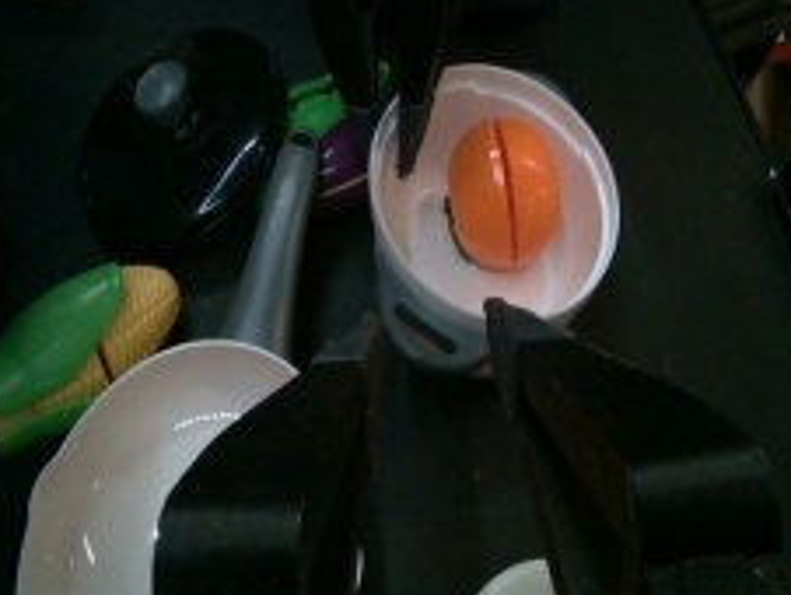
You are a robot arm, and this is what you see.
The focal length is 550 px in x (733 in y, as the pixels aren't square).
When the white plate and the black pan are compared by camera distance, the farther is the black pan.
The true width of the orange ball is 5.7 centimeters.
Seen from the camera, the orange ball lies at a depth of 27.5 centimeters.
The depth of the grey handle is 26.2 centimeters.
